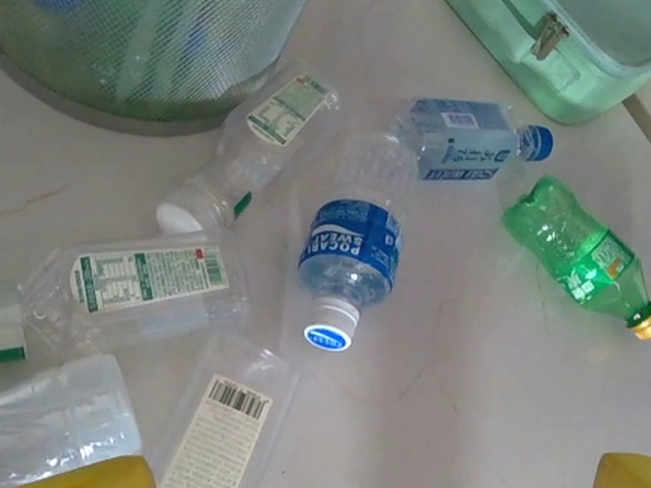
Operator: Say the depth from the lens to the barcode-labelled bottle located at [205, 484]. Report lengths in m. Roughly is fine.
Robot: The distance between the lens and the barcode-labelled bottle located at [205, 484] is 0.27 m.
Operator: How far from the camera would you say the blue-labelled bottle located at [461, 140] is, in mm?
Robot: The blue-labelled bottle located at [461, 140] lies at roughly 467 mm from the camera.
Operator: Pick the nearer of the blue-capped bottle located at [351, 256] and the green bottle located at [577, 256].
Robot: The blue-capped bottle located at [351, 256] and the green bottle located at [577, 256] differ in depth, and the closer of them is the blue-capped bottle.
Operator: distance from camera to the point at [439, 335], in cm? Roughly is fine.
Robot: Looking through the camera, the point at [439, 335] is about 43 cm away.
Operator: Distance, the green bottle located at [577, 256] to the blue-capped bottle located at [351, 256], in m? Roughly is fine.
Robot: Measured in 3D, the distance from the green bottle located at [577, 256] to the blue-capped bottle located at [351, 256] is 0.22 m.
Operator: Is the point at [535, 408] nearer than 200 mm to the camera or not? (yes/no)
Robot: No.
